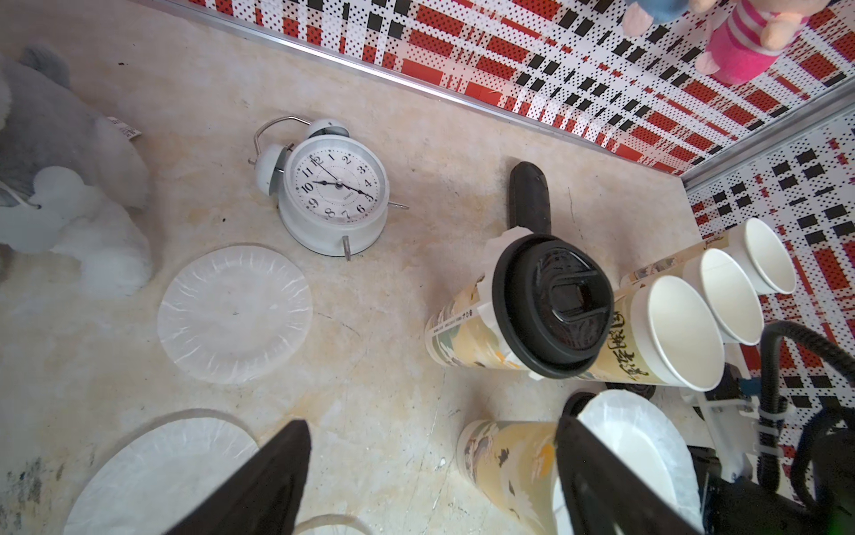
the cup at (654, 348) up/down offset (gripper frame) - 0.070m down
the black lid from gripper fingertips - 0.122m
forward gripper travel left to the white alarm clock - 0.250m
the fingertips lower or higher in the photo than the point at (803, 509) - higher
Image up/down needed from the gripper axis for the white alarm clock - up
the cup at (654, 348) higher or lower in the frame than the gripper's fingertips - higher
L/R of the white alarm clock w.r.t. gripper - left
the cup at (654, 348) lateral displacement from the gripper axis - 0.171m to the right
